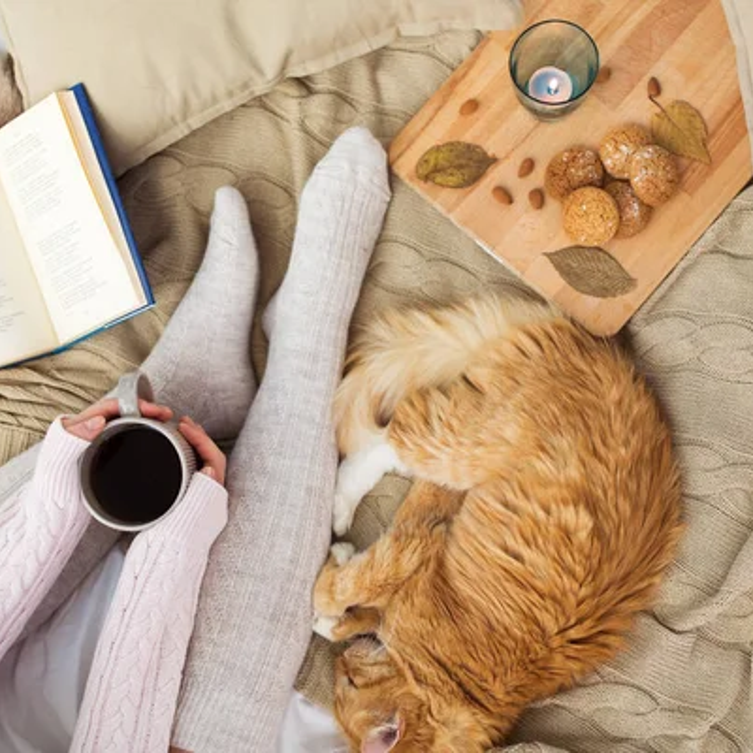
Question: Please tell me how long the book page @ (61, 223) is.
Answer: 0.189 meters

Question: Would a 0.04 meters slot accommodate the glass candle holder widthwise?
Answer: no

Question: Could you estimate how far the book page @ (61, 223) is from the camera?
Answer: 0.863 meters

